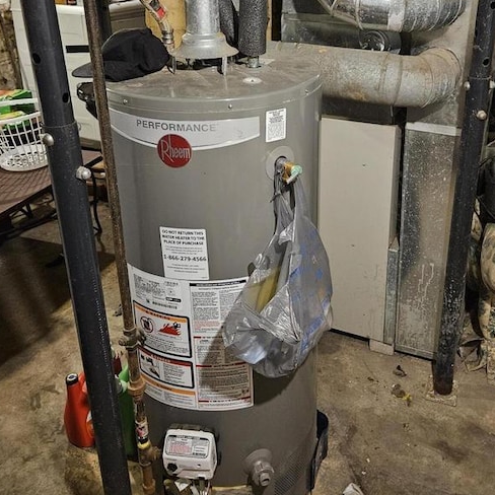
Judging from the image, how far is the plastic bag at <283, 293> from the surface at <144, 360> (meters)? 0.40
How far is the plastic bag from where the picture was taken (meters)? 1.33
Depth reading at the surface at <177, 305> (meters)? 1.41
what's the real distance the surface at <177, 305> to the surface at <41, 356>
[meters] 1.06
Judge whether the surface at <185, 328> lies more than 3.3 m away from the camera. (Y/N) N.
Given the surface at <41, 356> and the surface at <144, 360>, return the one farther from the camera. surface at <41, 356>
